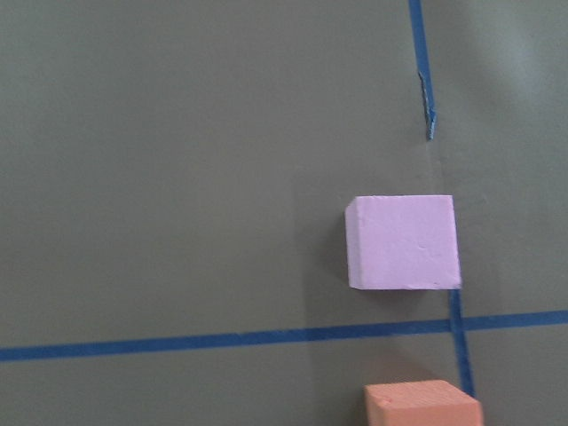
what is distance of point (123, 406) to the camera
Use metres. Roughly is fine. Answer: 0.33 m
what is distance of point (131, 331) to the camera
Use metres. Roughly is fine. Answer: 0.34 m
what is distance of point (297, 330) to the camera
Use metres. Roughly is fine. Answer: 0.33 m
